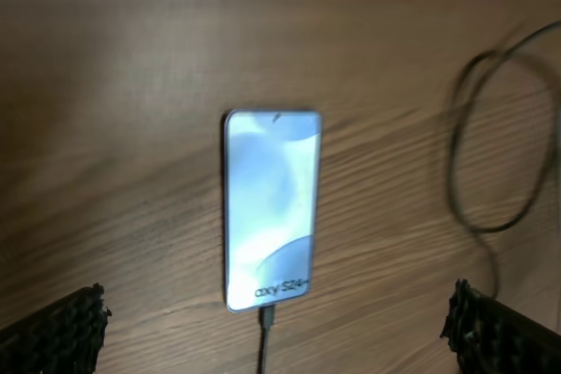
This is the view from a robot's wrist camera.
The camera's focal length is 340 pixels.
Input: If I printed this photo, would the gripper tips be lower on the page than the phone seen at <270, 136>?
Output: Yes.
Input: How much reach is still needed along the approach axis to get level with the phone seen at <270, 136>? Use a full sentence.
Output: The fingertips would draw even with the phone seen at <270, 136> after a forward move of 16.3 centimeters.
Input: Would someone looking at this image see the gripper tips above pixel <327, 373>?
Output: Yes.
